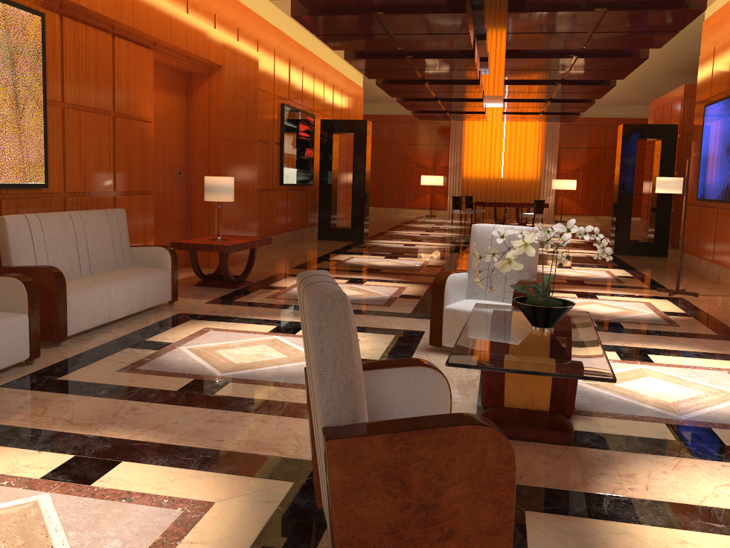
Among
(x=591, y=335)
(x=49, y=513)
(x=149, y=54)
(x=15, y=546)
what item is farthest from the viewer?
(x=149, y=54)

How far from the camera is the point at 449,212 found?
24.6 meters

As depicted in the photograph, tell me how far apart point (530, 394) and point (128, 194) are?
5157 millimetres

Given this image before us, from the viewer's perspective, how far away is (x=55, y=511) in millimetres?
2545

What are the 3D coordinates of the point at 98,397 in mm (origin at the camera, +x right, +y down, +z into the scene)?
(-1525, 708, 3810)

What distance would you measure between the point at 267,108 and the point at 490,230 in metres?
6.70

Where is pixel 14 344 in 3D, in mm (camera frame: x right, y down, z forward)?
(-2201, 440, 4172)

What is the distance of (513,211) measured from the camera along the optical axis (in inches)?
949

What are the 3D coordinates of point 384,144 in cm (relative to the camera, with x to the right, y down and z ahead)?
(73, -490, 2484)

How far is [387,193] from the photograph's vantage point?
25.1 metres

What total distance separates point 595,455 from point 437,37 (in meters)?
7.17

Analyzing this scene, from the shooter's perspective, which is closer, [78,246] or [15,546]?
[15,546]

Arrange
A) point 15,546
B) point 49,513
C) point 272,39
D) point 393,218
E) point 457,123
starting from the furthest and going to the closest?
point 457,123 > point 393,218 > point 272,39 > point 49,513 > point 15,546

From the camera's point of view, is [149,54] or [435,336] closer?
[435,336]

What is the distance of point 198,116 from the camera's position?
29.1ft

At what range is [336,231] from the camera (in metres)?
13.7

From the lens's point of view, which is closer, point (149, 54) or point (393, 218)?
point (149, 54)

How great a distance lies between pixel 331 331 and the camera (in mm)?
1892

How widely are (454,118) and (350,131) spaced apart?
8.07m

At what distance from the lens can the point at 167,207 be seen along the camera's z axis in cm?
859

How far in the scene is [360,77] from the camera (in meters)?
18.0

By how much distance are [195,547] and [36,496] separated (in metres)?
0.79

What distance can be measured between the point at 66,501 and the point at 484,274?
347 centimetres
